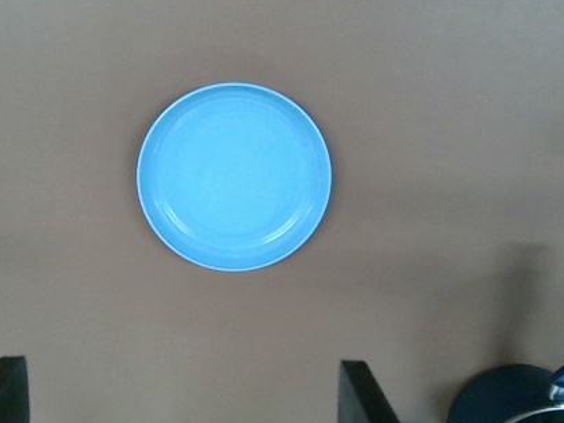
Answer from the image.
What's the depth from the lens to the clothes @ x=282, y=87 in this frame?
Clothes not found
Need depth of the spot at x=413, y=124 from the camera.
56.5 cm
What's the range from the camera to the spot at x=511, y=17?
54.1 cm
